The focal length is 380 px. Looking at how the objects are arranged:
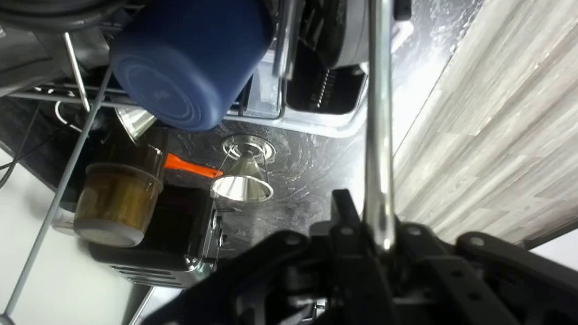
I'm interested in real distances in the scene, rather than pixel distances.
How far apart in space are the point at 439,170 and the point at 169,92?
2487mm

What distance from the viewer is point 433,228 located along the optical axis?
3.49 metres

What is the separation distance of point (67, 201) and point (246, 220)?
1.572ft

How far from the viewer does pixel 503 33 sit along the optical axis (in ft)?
4.83

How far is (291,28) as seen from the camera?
183 millimetres

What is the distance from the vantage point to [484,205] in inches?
115.43

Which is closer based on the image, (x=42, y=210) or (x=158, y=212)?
(x=42, y=210)

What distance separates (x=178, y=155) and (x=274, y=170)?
19.2 centimetres

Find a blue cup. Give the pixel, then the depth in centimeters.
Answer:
(184, 60), 24.0 centimeters

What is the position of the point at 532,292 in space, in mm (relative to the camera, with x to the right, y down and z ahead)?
(67, 36, 104)

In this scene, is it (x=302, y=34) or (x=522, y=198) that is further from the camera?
(x=522, y=198)

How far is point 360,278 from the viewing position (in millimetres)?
95

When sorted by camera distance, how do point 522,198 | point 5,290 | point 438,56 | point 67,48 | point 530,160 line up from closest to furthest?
point 67,48 → point 438,56 → point 5,290 → point 530,160 → point 522,198

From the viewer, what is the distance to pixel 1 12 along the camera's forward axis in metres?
0.19

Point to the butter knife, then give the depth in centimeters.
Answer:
(380, 137), 14.3 centimeters

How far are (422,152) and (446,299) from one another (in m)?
2.36

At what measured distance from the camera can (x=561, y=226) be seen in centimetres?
311.6

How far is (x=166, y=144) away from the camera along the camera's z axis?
2.093 feet

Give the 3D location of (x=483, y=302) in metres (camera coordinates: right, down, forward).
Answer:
(0.044, 0.032, 0.085)
